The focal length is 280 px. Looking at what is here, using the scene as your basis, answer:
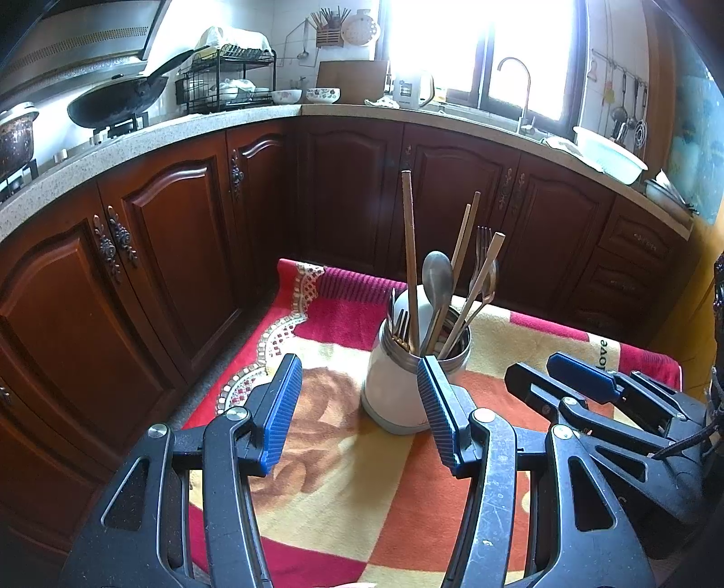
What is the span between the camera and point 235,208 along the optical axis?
2.523ft

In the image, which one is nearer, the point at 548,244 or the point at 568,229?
the point at 568,229

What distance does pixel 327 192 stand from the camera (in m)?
1.06

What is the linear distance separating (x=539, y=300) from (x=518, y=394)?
1.10 m

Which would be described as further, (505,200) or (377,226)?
(377,226)

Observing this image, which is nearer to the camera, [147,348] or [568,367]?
[568,367]

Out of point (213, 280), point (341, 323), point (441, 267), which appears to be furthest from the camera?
point (213, 280)

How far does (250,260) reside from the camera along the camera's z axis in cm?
93.1

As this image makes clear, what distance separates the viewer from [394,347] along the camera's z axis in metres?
0.23

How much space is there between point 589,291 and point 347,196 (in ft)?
3.57

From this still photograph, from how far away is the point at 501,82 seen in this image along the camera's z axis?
38.68 inches

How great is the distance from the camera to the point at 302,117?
0.89m

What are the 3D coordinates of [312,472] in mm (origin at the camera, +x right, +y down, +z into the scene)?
(-47, 183, 245)

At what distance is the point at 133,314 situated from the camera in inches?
19.56

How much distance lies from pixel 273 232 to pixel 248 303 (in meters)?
0.29

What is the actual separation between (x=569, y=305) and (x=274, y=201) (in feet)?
4.21

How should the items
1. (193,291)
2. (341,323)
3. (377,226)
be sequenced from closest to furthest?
1. (341,323)
2. (193,291)
3. (377,226)

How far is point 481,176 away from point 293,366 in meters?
0.95

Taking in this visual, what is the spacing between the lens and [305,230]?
120.4cm

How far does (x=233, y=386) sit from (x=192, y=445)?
0.943 feet

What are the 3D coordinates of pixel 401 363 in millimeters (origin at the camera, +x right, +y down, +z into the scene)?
(36, 57, 228)

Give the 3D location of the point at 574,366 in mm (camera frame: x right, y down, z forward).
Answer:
(140, 46, 136)

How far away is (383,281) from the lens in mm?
415
